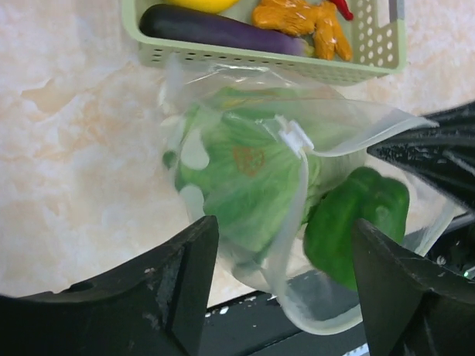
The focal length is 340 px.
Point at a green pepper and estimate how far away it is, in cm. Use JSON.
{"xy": [370, 196], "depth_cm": 22.0}
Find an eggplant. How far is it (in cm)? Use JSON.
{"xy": [172, 22], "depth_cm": 31.2}
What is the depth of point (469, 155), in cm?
15.8
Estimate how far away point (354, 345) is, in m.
0.440
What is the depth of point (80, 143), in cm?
31.9
